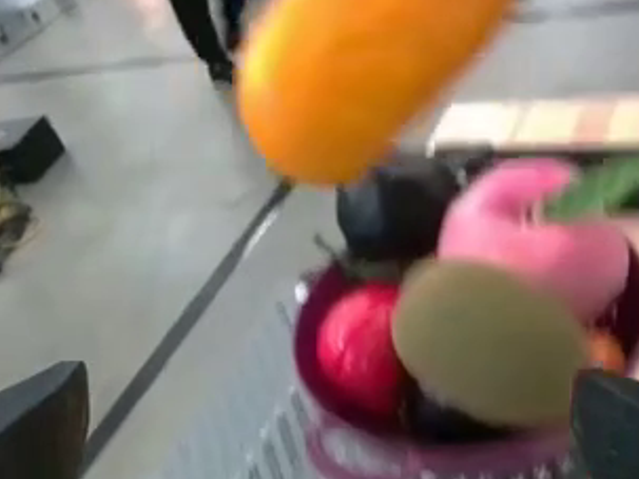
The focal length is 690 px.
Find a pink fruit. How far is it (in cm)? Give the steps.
Location: (568, 256)
Edges: (465, 193), (627, 265)
Span in pixels = √((627 − 465)² + (265 − 193)²) = 177 px
Physical span ≈ 6.9 cm
Depth = focal length × physical span ÷ span in pixels = 690 × 6.9 ÷ 177 = 26.9 cm
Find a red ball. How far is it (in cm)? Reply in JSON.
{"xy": [357, 353], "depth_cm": 28.8}
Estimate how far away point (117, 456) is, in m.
1.77
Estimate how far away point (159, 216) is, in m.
2.60
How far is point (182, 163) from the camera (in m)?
2.85
